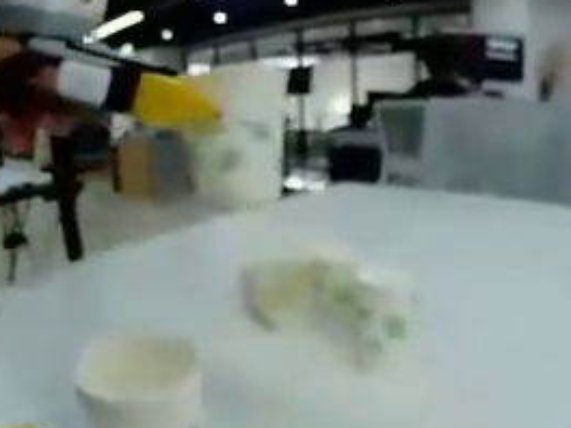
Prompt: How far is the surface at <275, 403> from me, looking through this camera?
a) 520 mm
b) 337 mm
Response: b)

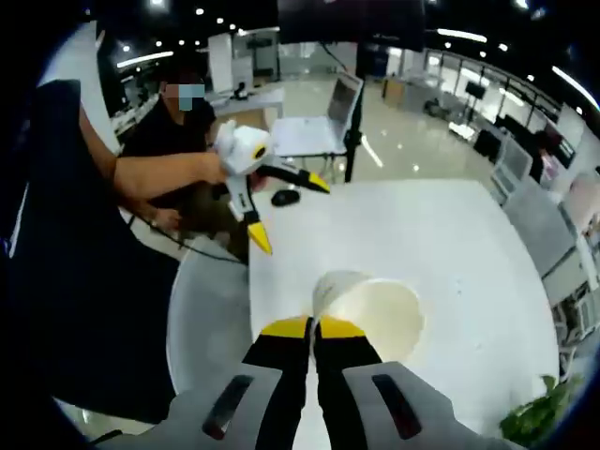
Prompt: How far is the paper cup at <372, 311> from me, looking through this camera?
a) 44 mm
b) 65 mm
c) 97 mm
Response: c)

